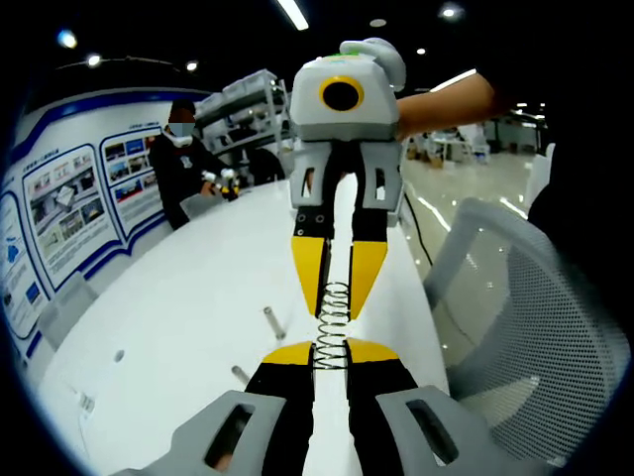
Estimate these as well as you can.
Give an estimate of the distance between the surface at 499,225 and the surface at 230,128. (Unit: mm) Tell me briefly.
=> 3834 millimeters
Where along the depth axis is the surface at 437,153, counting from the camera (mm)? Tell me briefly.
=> Roughly 4078 millimeters from the viewpoint.
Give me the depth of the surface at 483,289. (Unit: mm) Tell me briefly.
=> The surface at 483,289 sits about 207 millimeters away.
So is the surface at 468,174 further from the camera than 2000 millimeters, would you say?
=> Yes
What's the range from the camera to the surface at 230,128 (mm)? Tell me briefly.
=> Looks like 2961 millimeters.
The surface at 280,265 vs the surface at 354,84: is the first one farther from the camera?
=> Yes
